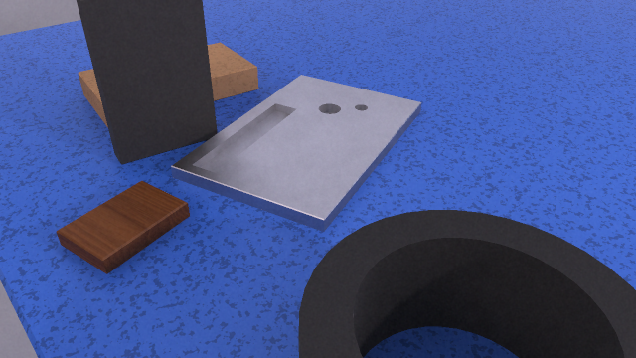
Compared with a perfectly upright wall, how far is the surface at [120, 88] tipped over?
0°.
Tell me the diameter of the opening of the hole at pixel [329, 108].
1.5 centimeters.
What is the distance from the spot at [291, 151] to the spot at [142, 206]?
9.1 centimeters.
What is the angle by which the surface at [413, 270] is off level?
90°.
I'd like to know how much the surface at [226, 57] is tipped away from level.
0°.
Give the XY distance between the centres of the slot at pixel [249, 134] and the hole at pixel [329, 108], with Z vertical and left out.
6.2 centimeters.
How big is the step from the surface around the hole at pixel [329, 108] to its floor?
0.6 centimeters.
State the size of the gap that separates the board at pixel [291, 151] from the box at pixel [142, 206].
2.0 centimeters.
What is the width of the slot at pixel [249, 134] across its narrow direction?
1.7 centimeters.
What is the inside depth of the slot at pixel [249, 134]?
0.5 centimeters.
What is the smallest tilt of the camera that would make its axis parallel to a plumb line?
55°.
